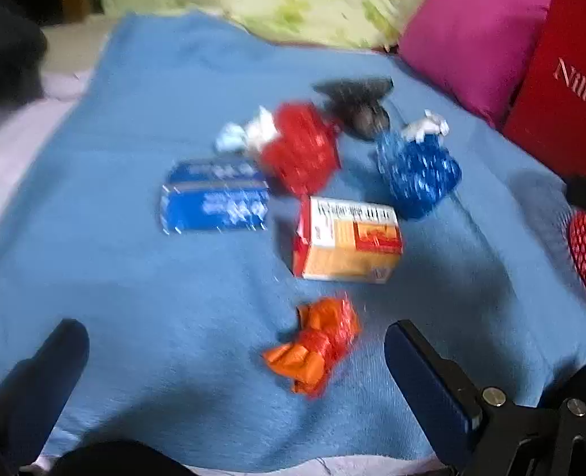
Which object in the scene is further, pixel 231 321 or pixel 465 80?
pixel 465 80

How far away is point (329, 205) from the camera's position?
26.1cm

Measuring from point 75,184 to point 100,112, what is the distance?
173mm

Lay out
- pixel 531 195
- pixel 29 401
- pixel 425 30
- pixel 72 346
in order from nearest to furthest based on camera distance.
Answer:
pixel 29 401 < pixel 72 346 < pixel 531 195 < pixel 425 30

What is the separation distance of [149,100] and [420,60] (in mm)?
587

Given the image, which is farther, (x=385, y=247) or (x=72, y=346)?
(x=385, y=247)

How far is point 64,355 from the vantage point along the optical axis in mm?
77

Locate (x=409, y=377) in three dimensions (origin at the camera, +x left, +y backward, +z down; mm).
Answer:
(-35, -93, 41)

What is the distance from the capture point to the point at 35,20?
639mm

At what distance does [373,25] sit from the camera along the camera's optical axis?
863 mm

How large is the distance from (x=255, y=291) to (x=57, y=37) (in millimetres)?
773

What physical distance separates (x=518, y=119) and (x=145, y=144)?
60.9 cm

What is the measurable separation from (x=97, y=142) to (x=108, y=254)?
0.623 feet

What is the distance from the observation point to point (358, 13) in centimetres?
84.8

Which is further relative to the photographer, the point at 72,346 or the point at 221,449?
the point at 221,449

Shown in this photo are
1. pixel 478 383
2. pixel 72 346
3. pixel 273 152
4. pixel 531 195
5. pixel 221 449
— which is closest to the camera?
pixel 72 346

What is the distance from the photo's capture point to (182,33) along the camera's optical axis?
1.904 ft

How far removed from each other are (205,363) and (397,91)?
0.57m

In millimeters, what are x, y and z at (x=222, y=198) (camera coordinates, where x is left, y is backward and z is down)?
(57, -279, -32)

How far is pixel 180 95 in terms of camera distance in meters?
0.47

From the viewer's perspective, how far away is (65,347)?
78mm

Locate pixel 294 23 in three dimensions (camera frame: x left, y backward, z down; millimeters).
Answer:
(-26, -803, -564)

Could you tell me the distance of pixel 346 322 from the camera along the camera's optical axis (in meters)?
0.22
